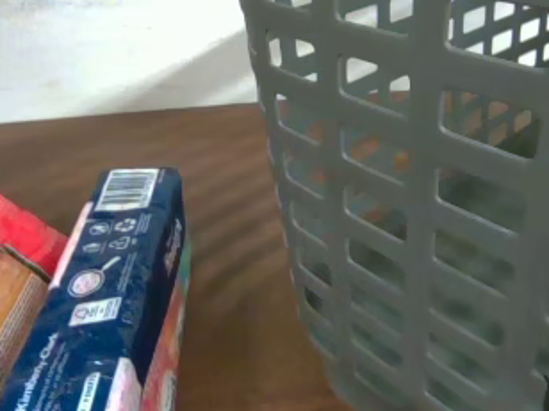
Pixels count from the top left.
- camera-nearest of the surface at (24, 109) and the surface at (214, 306): The surface at (214, 306)
- blue packet in frame: Yes
- less depth (the surface at (143, 217) vs the surface at (59, 225)): The surface at (143, 217)
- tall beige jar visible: No
